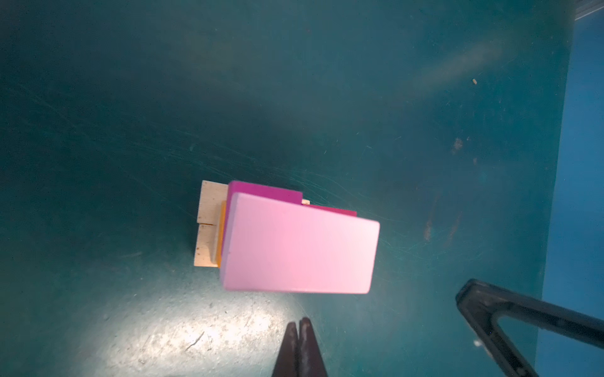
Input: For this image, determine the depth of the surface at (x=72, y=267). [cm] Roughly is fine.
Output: 12
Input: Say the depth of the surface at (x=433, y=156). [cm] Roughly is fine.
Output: 23
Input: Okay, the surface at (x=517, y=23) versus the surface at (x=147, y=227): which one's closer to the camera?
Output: surface at (x=147, y=227)
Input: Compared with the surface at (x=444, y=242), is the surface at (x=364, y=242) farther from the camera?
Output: No
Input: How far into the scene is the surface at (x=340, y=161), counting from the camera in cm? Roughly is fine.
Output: 18
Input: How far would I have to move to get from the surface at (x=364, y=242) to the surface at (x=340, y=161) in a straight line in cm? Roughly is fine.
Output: 11
